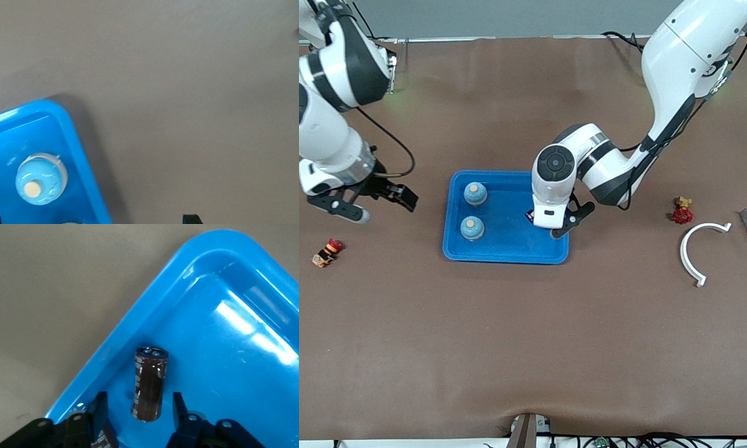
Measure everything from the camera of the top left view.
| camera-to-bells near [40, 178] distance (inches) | 14 |
